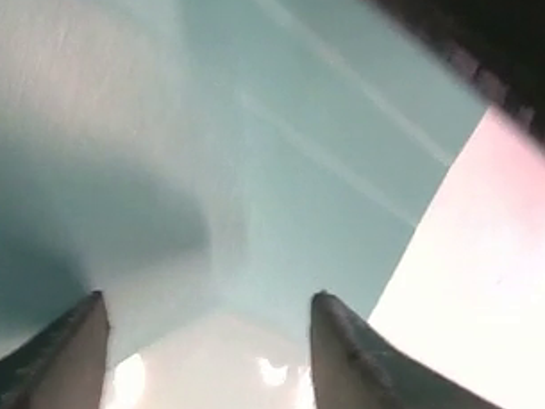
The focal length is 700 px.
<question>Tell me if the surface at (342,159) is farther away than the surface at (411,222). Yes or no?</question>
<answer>No.</answer>
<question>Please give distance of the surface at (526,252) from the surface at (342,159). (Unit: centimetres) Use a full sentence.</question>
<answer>Measured point to point, the surface at (526,252) and the surface at (342,159) are 11.2 cm apart.</answer>
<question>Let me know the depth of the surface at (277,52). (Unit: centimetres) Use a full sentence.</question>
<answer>From the lens, the surface at (277,52) is about 15.5 cm away.</answer>
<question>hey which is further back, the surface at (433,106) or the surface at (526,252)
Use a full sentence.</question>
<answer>Looking at the surface at (433,106) and the surface at (526,252), the one further back is the surface at (526,252).</answer>
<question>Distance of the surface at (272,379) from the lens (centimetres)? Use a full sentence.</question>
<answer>The estimated depth of the surface at (272,379) from the camera is 19.0 cm.</answer>
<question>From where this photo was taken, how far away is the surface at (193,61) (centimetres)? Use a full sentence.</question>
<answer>The surface at (193,61) is at a depth of 14.2 cm.</answer>
